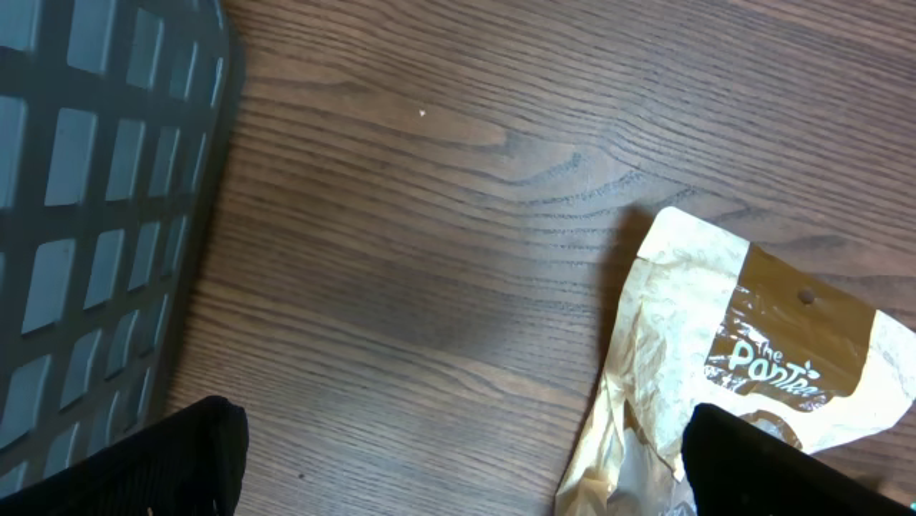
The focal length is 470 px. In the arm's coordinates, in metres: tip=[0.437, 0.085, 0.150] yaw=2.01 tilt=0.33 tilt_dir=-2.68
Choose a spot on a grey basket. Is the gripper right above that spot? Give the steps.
Grey basket: at (122, 69)
Spot straight below the gripper: (460, 285)
Offset right in the picture ~ -0.097 m
Offset up in the picture ~ 0.082 m
Picture right, in the arm's axes = (cos(yaw), sin(yaw)) = (cos(2.01), sin(2.01)) = (-0.425, 0.905)
Picture up, in the arm's axes = (-sin(yaw), cos(yaw)) = (-0.905, -0.425)
Move = offset right * picture right + offset up * picture up = -0.097 * (-0.425, 0.905) + 0.082 * (-0.905, -0.425) = (-0.033, -0.123) m
New position = tip + move = (0.437, 0.085) + (-0.033, -0.123) = (0.404, -0.038) m
Length of the move = sqrt((-0.033)**2 + (-0.123)**2) = 0.127 m
Lined up (within 0.02 m)? 0.127 >= 0.02, so no
